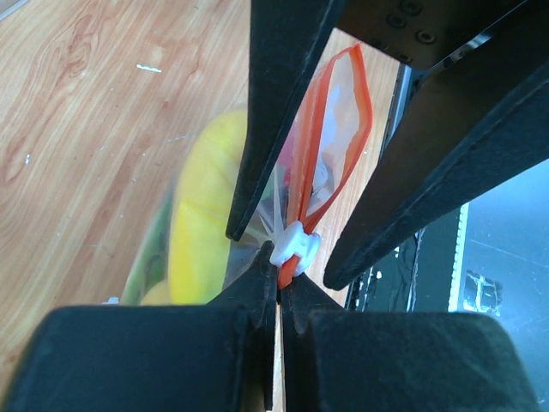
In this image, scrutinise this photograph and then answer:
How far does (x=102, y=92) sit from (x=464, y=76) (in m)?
0.372

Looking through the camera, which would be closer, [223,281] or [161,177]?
[223,281]

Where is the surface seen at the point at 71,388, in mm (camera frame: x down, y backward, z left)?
(16, -30, 19)

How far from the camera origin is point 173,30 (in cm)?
39.6

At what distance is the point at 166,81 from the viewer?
37.7cm

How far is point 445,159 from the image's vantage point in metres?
0.072

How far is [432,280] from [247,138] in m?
0.389

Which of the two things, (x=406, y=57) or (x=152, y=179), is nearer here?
(x=406, y=57)

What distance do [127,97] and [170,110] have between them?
46 millimetres

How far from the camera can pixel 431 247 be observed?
16.23 inches

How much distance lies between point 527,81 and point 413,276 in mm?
372

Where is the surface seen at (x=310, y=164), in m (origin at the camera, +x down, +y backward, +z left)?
(-0.017, -0.127, -0.012)

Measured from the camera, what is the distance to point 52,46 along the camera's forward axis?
35.2 centimetres

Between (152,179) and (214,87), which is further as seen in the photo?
(214,87)

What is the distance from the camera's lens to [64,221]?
0.314 metres

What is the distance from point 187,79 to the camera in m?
0.385

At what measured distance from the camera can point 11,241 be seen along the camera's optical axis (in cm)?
29.8
